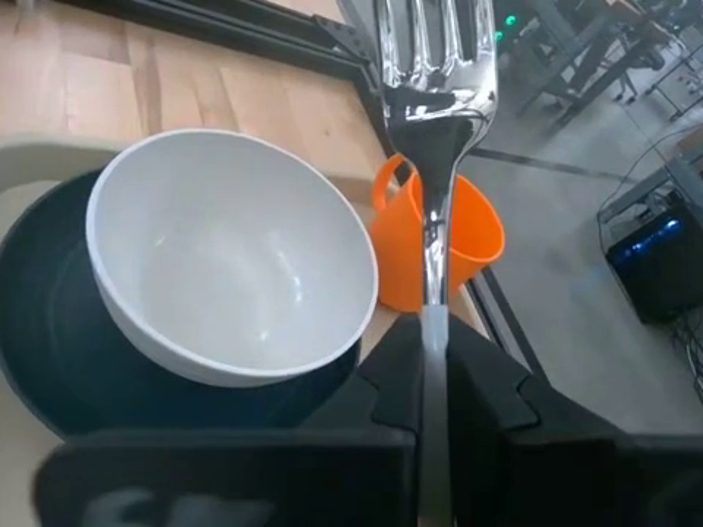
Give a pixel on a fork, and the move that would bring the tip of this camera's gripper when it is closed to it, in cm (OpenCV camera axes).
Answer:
[428,161], offset (-0.1, -3.9, -1.2)

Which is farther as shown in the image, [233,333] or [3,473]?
[233,333]

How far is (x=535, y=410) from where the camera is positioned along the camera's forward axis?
2.45 inches

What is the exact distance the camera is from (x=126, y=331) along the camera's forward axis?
21.0cm

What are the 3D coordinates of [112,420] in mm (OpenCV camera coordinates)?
(-114, 75, 232)

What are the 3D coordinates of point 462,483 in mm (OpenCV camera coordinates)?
(18, 36, 77)

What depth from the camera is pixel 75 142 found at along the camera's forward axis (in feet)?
0.96

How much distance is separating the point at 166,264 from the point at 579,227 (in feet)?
9.17

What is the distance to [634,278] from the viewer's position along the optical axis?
2.50 meters

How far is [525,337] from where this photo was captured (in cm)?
188.9

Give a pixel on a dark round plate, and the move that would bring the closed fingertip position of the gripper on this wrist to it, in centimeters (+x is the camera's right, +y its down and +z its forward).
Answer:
(38, 344), offset (-16.4, 2.0, 12.1)

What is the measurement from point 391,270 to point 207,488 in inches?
12.24

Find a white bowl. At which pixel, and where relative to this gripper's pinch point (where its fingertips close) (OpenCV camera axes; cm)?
[229, 264], offset (-9.1, -1.7, 18.6)

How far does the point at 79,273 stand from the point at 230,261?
7.9 centimetres

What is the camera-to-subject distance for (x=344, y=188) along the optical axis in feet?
1.35

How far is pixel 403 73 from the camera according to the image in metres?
0.10

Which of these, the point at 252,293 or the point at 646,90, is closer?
the point at 252,293

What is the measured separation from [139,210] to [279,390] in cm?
12.6

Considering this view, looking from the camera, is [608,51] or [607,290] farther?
[608,51]

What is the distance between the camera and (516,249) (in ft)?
7.21
